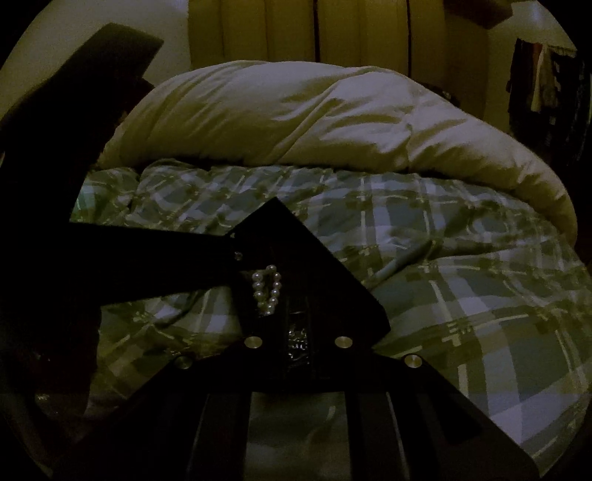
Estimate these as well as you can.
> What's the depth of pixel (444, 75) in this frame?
About 125.4 cm.
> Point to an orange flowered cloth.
Can't see any orange flowered cloth.
